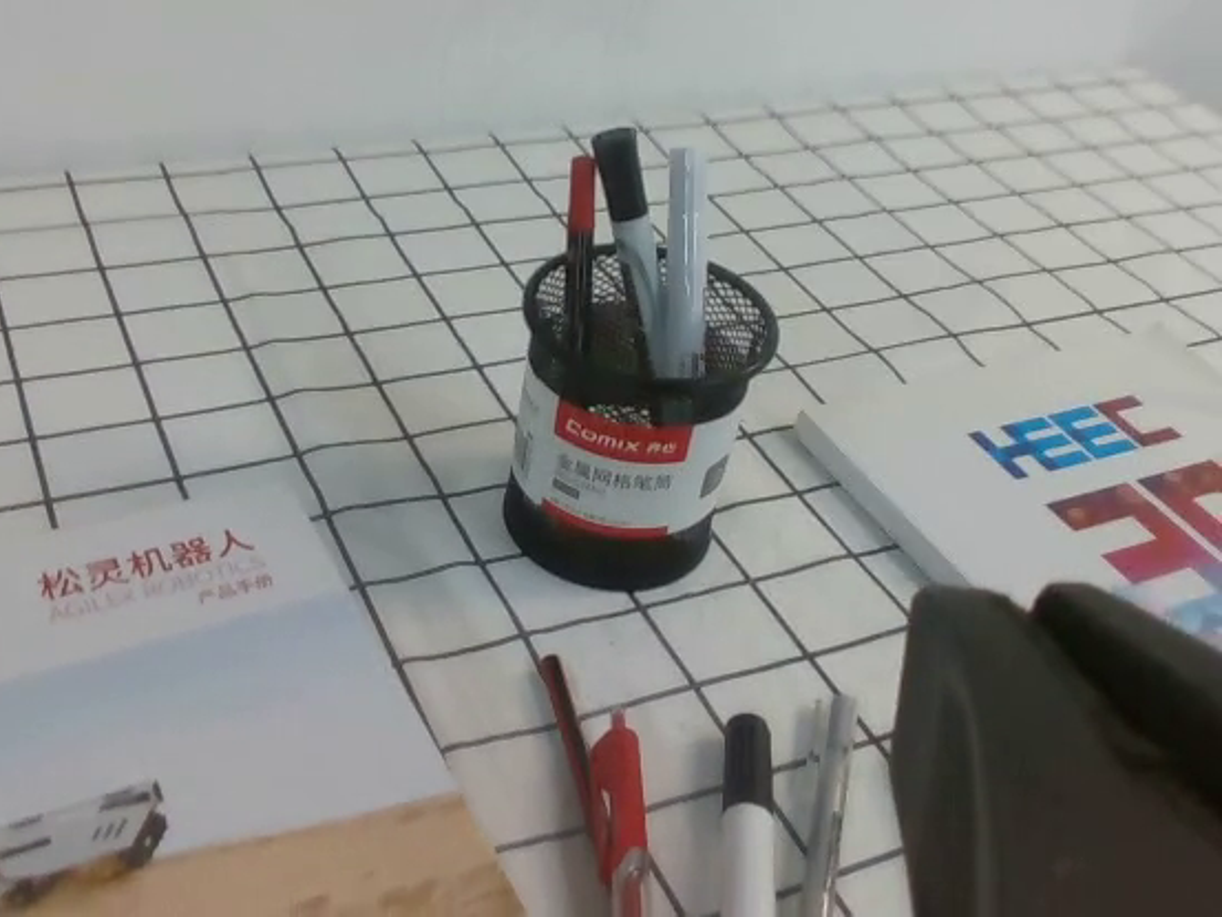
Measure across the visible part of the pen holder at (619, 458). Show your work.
True size ≈ 7.5 cm
Edges: (522, 401), (733, 441)
Size in pixels = √((733 − 522)² + (441 − 401)²) = 215 px
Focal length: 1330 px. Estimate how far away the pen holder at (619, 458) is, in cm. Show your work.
Distance from the camera = focal length × true size / size in pixels = 1330 × 7.5 / 215 = 46.4 cm
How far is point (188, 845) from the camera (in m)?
0.346
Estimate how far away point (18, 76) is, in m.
0.666
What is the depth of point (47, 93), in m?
0.677
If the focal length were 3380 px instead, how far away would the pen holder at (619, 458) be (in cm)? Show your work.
Distance from the camera = focal length × true size / size in pixels = 3380 × 7.5 / 215 = 117.9 cm
